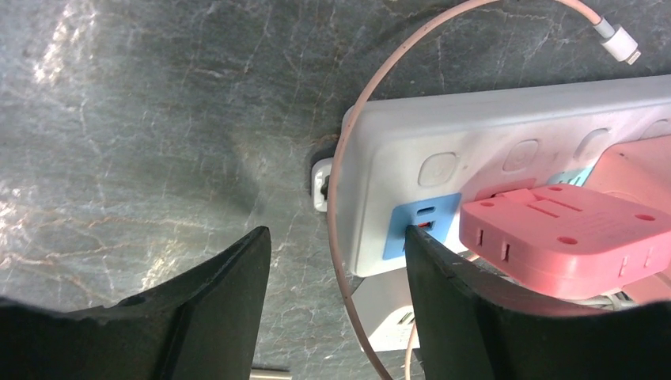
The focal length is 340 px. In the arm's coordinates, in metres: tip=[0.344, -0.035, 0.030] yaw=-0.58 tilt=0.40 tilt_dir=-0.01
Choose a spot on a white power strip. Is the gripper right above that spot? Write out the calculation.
White power strip: pixel (448, 150)
Where the gripper would land: (336, 233)
Offset right in the picture: about 0.040 m
Offset up in the picture: about 0.041 m
Picture right, in the arm's axes = (cos(yaw), sin(yaw)) = (cos(-0.58), sin(-0.58)) = (0.836, -0.548)
Picture up, in the arm's axes = (-sin(yaw), cos(yaw)) = (0.548, 0.836)
Move = offset right * picture right + offset up * picture up = 0.040 * (0.836, -0.548) + 0.041 * (0.548, 0.836) = (0.056, 0.012) m
Target = tip + move = (0.344, -0.035) + (0.056, 0.012) = (0.400, -0.023) m
Distance to move = sqrt(0.056^2 + 0.012^2) = 0.057 m
Lined up (within 0.02 m)? 0.057 >= 0.02, so no
